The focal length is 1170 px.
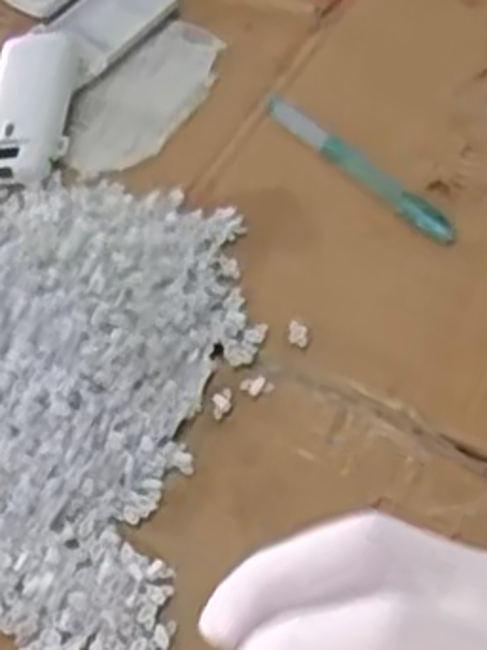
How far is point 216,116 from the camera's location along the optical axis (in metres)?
0.613

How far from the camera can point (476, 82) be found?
60.8 centimetres

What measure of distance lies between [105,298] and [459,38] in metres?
0.255

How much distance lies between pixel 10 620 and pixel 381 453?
166 millimetres

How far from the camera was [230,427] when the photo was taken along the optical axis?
1.680 feet

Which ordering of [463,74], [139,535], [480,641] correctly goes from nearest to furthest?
[480,641] → [139,535] → [463,74]

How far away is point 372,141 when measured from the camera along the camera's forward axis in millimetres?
581

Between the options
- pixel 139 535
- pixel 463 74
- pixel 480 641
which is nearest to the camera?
pixel 480 641

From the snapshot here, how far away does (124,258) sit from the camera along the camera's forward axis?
541 mm

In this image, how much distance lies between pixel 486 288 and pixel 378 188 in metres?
0.076

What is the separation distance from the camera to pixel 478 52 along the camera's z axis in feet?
2.040

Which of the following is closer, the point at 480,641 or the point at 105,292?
the point at 480,641

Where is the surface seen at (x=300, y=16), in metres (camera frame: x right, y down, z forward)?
(0.032, -0.174, 0.652)

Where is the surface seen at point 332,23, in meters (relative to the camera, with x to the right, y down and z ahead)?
(0.049, -0.166, 0.638)

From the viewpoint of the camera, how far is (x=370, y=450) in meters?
0.505

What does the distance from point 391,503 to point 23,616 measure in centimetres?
15.4

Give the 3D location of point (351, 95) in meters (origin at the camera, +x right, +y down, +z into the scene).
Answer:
(0.056, -0.118, 0.597)

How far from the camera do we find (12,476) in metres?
0.502

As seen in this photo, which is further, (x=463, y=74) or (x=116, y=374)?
(x=463, y=74)

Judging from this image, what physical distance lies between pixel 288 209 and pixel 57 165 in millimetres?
126

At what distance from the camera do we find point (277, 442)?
50.8cm

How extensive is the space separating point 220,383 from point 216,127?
0.155 metres
